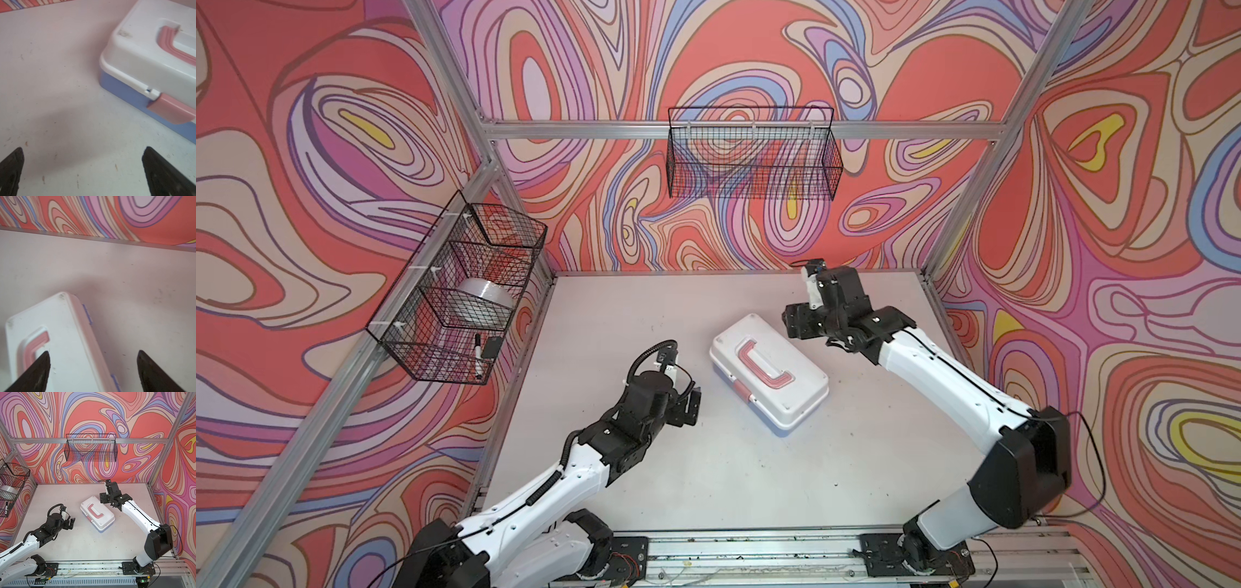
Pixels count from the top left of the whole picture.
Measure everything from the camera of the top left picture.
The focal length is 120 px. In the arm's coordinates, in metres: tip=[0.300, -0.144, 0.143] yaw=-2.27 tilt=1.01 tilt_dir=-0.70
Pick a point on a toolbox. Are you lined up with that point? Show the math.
Toolbox: pixel (188, 65)
Spot straight below the gripper: (80, 161)
Gap right in the image ≈ 0.128 m
Gap up in the image ≈ 0.090 m
Image right, in the arm's axes = (cos(yaw), sin(yaw)) = (cos(-2.27), sin(-2.27)) = (-0.644, -0.765)
Image up, in the arm's axes = (-sin(yaw), cos(yaw)) = (0.765, -0.644)
Move = gap right * image right + gap up * image up = 0.128 * (-0.644, -0.765) + 0.090 * (0.765, -0.644) = (-0.014, -0.156) m
Goal = tip + move = (0.300, -0.144) + (-0.014, -0.156) = (0.286, -0.300) m
Distance to move = sqrt((-0.014)^2 + (-0.156)^2) = 0.157 m
Lined up (within 0.02 m)? 0.157 >= 0.02, so no
